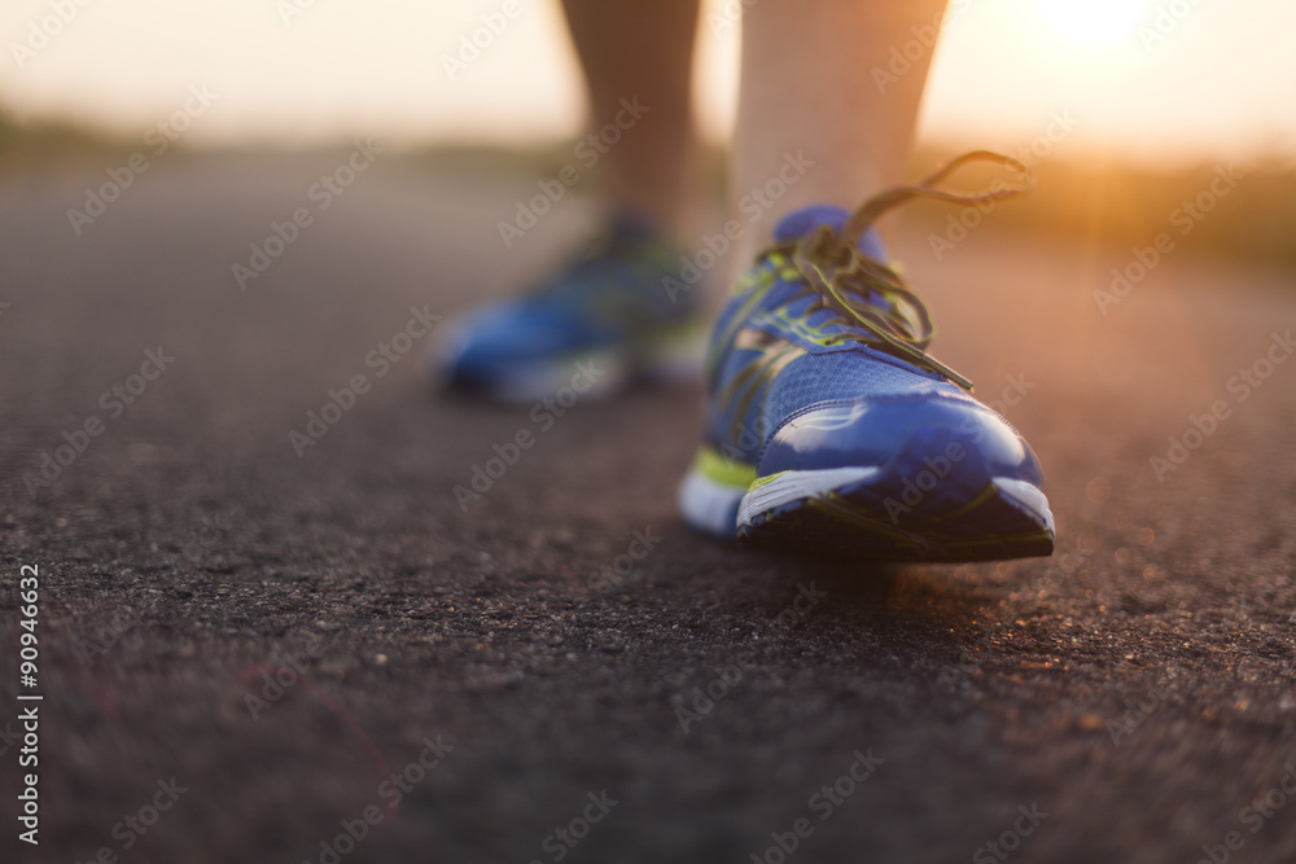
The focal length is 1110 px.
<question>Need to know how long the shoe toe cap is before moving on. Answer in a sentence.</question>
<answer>In real life, the shoe toe cap is about 9 cm long.</answer>
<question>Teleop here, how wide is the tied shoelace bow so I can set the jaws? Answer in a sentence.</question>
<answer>The tied shoelace bow is approximately 10 cm in width.</answer>
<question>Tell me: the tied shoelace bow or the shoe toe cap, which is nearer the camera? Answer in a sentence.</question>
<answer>For the tied shoelace bow versus the shoe toe cap, closer to the camera is the shoe toe cap.</answer>
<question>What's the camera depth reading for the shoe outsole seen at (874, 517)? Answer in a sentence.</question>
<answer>The shoe outsole seen at (874, 517) is at a depth of 37 cm.</answer>
